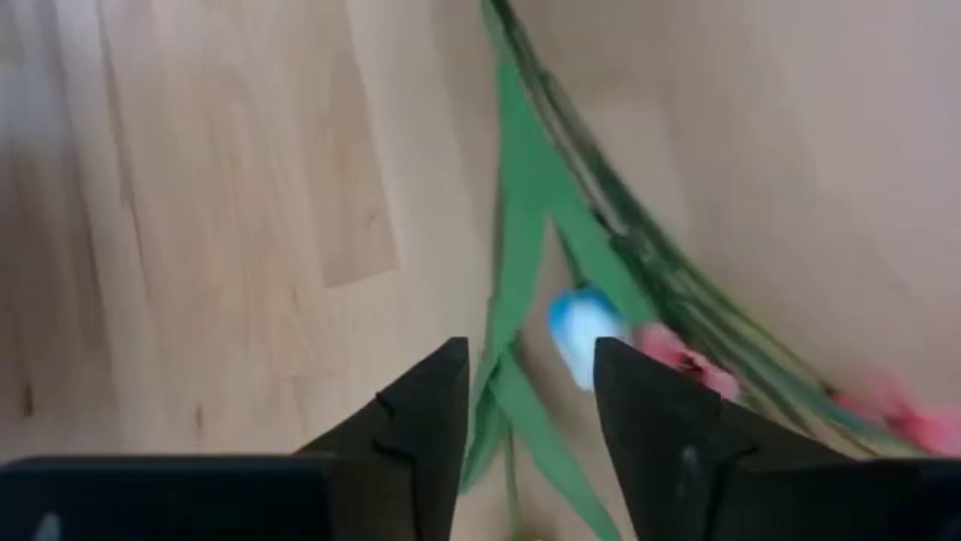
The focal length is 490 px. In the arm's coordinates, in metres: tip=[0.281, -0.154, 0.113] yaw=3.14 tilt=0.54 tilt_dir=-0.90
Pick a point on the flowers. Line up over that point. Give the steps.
Flowers: at (584, 322)
Spot straight below the gripper: (596, 328)
Error right in the picture ≈ -0.005 m
Error up in the picture ≈ 0.003 m
Picture right, in the arm's axes = (cos(yaw), sin(yaw)) = (cos(3.14), sin(3.14)) = (-1.000, 0.002)
Picture up, in the arm's axes = (-sin(yaw), cos(yaw)) = (-0.002, -1.000)
Move = error right × picture right + error up × picture up = -0.005 × (-1.000, 0.002) + 0.003 × (-0.002, -1.000) = (0.005, -0.003) m
New position = tip + move = (0.281, -0.154) + (0.005, -0.003) = (0.286, -0.157) m
Distance to move = √(0.005² + (-0.003)²) = 0.006 m
Lined up to begin with (within 0.02 m)? 0.006 < 0.02, so yes
